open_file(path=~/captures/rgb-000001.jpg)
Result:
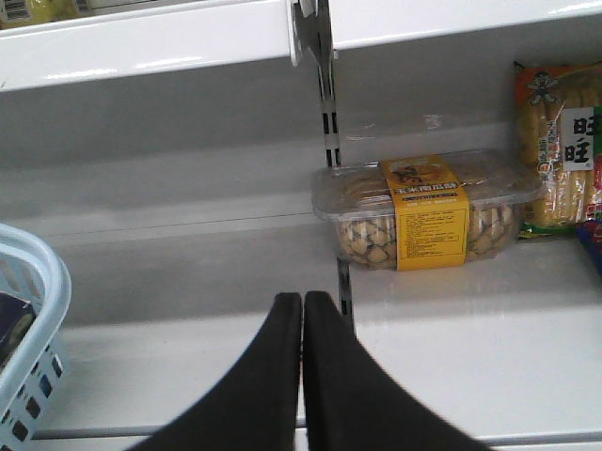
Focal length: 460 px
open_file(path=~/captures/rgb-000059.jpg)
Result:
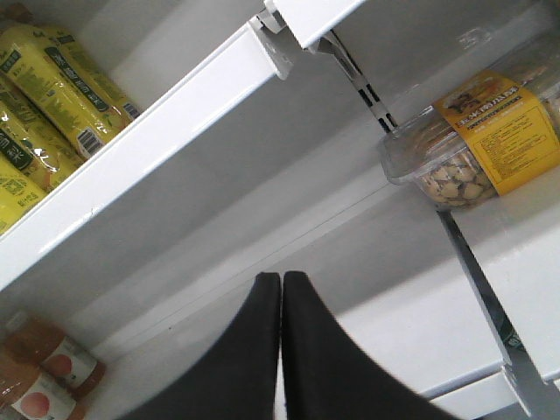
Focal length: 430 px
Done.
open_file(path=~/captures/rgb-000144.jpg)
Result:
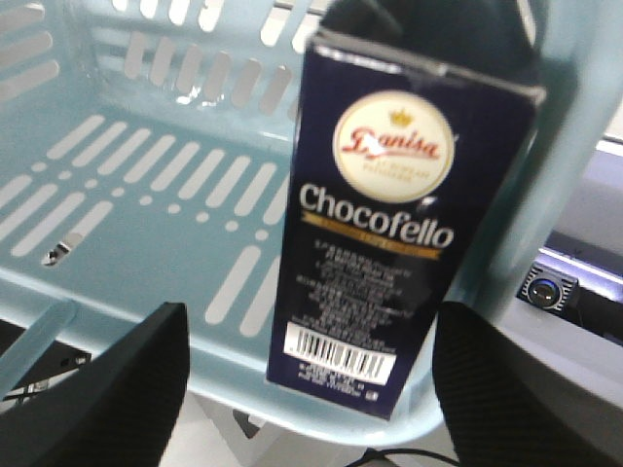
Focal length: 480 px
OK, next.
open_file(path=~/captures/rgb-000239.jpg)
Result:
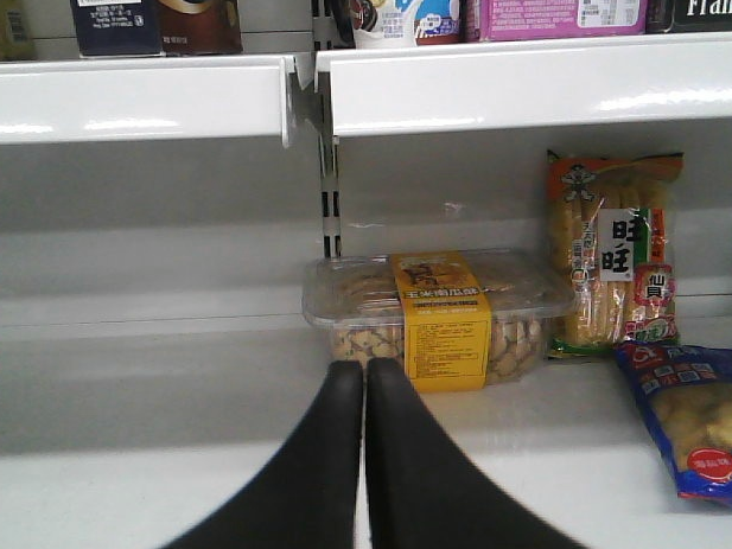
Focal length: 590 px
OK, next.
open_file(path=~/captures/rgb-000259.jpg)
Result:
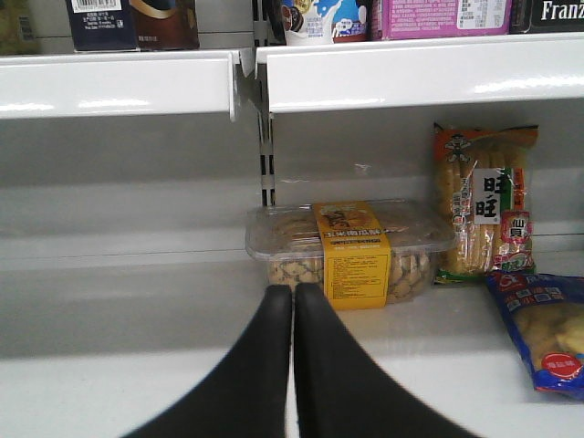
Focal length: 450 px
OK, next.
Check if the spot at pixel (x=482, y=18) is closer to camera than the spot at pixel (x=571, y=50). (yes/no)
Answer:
No
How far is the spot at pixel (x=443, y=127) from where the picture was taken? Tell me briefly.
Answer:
Depth: 60.2 cm.
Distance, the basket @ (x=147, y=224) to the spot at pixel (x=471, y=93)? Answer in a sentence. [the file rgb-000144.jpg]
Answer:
I get 21.5 cm.
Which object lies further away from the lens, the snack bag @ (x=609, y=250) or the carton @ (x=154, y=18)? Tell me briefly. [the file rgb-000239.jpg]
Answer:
the snack bag
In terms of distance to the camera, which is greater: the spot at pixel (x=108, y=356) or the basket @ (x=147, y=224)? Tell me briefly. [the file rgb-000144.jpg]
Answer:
The basket @ (x=147, y=224), by depth.
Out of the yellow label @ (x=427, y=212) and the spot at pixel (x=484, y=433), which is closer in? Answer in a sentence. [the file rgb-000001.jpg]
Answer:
The spot at pixel (x=484, y=433) is closest.
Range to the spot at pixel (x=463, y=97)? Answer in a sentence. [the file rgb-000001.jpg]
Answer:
It's roughly 57.9 cm from the lens.
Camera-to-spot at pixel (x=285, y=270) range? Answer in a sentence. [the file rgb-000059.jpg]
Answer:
That's 68.7 cm.
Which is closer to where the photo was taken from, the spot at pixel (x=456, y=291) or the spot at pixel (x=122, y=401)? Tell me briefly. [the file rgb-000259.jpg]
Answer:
Should be the spot at pixel (x=122, y=401).
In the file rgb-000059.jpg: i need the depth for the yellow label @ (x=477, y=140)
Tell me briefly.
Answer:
Maybe 43.0 cm.
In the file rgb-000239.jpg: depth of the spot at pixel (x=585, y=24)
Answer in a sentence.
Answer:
The spot at pixel (x=585, y=24) sits about 29.3 cm away.
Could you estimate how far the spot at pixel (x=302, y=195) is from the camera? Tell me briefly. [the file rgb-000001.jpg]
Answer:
65.8 cm, roughly.
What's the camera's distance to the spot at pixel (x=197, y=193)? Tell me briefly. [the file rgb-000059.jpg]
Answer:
Roughly 69.1 cm.
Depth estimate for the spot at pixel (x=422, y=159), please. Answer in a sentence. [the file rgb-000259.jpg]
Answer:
I'd say 62.0 cm.
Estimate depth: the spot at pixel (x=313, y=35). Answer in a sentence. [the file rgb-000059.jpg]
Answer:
The camera is 19.8 cm from the spot at pixel (x=313, y=35).
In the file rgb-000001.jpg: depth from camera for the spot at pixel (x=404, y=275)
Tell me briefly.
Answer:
Looks like 51.9 cm.
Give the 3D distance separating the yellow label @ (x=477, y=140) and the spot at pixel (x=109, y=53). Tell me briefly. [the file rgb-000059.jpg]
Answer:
roughly 48.2 cm
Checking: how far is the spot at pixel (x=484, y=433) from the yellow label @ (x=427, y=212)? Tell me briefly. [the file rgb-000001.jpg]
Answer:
About 21.1 cm, straight-line.
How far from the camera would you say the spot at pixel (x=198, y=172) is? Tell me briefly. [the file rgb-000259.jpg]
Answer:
62.4 cm.
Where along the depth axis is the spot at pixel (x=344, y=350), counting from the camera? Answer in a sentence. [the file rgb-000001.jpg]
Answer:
That's 8.7 cm.
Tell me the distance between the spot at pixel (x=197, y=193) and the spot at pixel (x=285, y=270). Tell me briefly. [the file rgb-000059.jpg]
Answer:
Around 18.8 cm, point to point.
